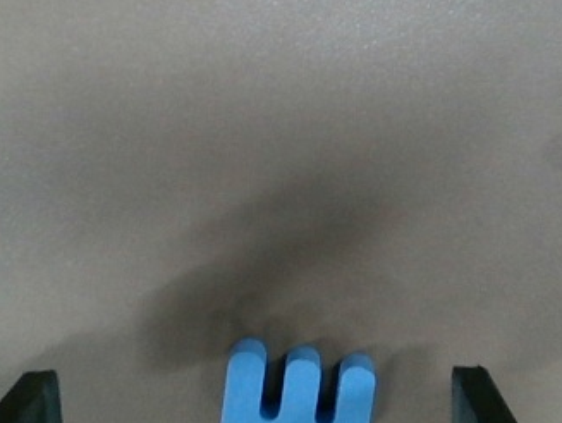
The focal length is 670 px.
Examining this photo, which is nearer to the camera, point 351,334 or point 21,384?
point 21,384

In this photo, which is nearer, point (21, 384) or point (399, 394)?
point (21, 384)

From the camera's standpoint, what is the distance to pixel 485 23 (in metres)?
0.149

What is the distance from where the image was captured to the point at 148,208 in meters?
0.162

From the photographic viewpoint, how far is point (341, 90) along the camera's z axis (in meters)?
0.154

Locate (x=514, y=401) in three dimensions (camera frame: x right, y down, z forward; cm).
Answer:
(5.9, 4.7, 17.1)

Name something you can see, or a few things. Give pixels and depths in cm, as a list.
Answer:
- blue E-shaped letter (301, 398): 16.6 cm

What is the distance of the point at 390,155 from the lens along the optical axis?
0.157 m

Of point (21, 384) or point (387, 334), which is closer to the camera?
point (21, 384)

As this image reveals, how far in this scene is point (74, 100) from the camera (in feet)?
0.514

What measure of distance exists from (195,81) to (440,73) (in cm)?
5.8

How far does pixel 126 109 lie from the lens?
6.17 inches

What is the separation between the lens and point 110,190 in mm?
161

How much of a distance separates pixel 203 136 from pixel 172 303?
42 mm

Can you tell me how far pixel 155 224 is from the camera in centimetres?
16.3

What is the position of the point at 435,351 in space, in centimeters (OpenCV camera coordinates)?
(3.8, 3.4, 16.8)

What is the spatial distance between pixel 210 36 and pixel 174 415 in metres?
0.095
